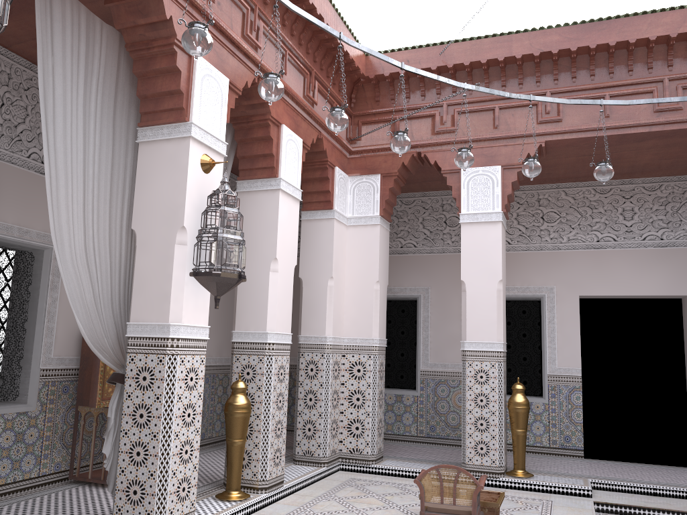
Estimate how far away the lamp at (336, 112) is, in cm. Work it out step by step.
Edges: (339, 32), (344, 130)
True size ≈ 33.6 cm
Apparent size = √((344 − 339)² + (130 − 32)²) = 98 px
Focal length ≈ 590 px
Distance from the camera = focal length × true size / apparent size = 590 × 33.6 / 98 = 202.3 cm
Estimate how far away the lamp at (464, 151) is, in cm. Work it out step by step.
Edges: (462, 89), (470, 167)
True size ≈ 31.6 cm
Apparent size = √((470 − 462)² + (167 − 89)²) = 78 px
Distance from the camera = focal length × true size / apparent size = 590 × 31.6 / 78 = 239.0 cm
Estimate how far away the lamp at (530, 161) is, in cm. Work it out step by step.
Edges: (529, 100), (540, 173)
True size ≈ 30.8 cm
Apparent size = √((540 − 529)² + (173 − 100)²) = 74 px
Distance from the camera = focal length × true size / apparent size = 590 × 30.8 / 74 = 245.6 cm
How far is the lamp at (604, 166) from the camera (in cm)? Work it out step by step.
Edges: (601, 99), (612, 177)
True size ≈ 33.4 cm
Apparent size = √((612 − 601)² + (177 − 99)²) = 79 px
Distance from the camera = focal length × true size / apparent size = 590 × 33.4 / 79 = 249.4 cm
